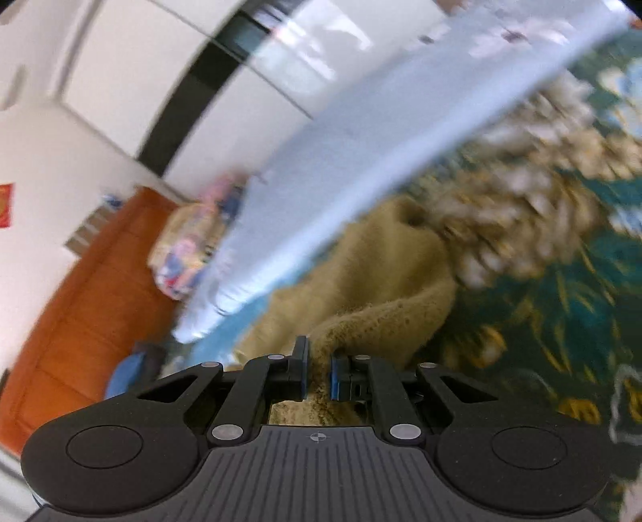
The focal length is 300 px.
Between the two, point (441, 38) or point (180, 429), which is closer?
point (180, 429)

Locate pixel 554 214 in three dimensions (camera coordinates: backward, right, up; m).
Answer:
(-0.208, 0.218, 0.055)

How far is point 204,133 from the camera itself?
167.2cm

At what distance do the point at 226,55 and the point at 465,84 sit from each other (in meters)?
1.527

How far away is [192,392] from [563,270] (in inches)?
10.06

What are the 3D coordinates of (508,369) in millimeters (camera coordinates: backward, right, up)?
(-180, 139, -69)

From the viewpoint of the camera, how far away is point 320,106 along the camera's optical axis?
153.0cm

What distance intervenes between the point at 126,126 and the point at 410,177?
6.956 feet

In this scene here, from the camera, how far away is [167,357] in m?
1.071

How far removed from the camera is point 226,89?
1469mm

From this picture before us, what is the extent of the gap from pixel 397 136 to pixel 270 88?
1363 millimetres

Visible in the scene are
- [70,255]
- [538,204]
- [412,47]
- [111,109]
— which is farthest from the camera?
[111,109]

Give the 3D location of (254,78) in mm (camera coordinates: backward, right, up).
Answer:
(-1418, -356, 1119)

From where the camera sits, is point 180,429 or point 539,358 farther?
point 539,358

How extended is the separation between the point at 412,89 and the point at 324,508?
2.304ft

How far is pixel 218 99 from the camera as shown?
59.54 inches

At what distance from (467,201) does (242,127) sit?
1.676 m

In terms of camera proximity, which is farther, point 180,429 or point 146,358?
point 146,358

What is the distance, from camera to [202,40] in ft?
4.053

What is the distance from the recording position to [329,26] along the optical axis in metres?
1.180

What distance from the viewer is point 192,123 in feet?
5.324

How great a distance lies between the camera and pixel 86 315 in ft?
3.502

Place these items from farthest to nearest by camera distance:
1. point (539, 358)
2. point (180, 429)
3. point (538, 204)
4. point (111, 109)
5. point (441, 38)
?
point (111, 109), point (441, 38), point (538, 204), point (539, 358), point (180, 429)
